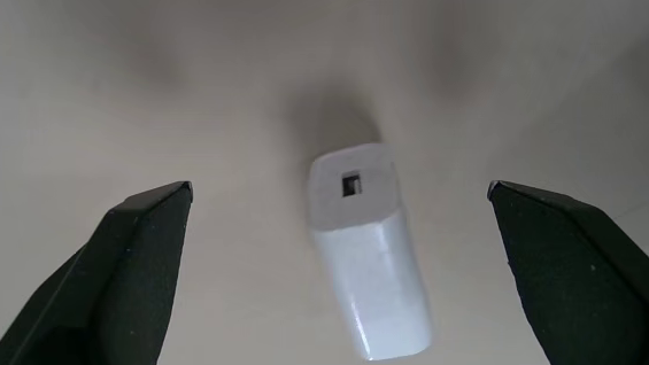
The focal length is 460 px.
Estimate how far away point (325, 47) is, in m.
0.111
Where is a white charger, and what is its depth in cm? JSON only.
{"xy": [368, 254], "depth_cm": 10.2}
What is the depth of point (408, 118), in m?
0.120
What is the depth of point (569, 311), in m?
0.074
